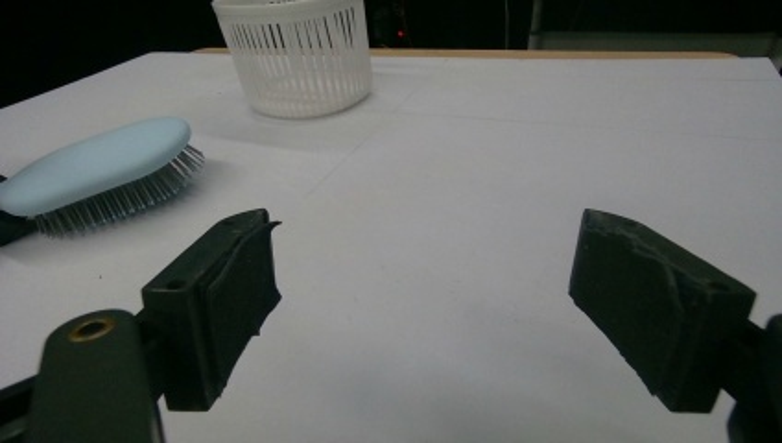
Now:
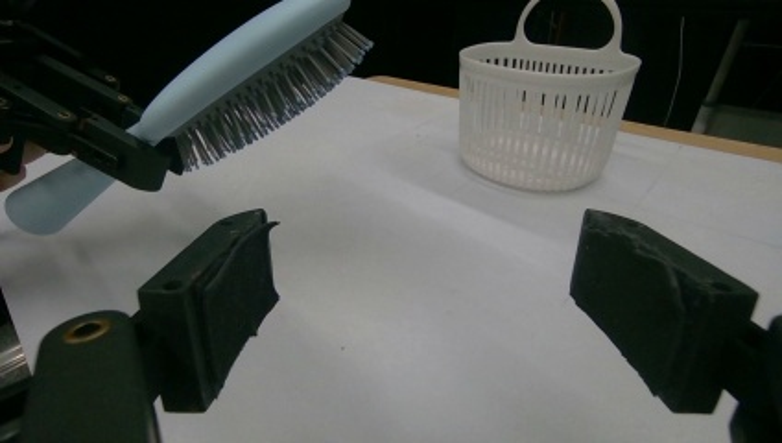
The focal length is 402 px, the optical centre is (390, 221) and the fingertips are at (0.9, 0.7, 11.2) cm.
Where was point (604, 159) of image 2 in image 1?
[368, 78]
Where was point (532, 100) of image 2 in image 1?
[287, 33]
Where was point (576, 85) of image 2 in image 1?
[318, 8]
